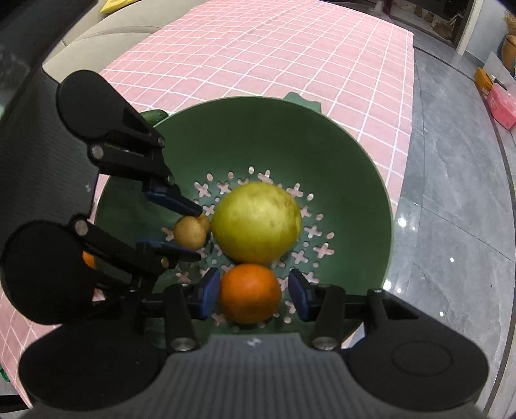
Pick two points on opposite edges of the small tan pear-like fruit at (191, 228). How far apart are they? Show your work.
Actual size ≈ 2.9 cm
Opposite edges: (190, 216), (193, 250)
Apparent size = √((193 − 190)² + (250 − 216)²) = 34 px
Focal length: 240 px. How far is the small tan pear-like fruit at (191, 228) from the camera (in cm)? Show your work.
Depth = focal length × actual size ÷ apparent size = 240 × 2.9 ÷ 34 = 20.5 cm
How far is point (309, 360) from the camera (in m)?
0.050
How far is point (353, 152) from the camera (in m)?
0.161
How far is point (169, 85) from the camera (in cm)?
33.1
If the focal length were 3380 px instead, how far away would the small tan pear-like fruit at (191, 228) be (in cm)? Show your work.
Depth = focal length × actual size ÷ apparent size = 3380 × 2.9 ÷ 34 = 288.3 cm
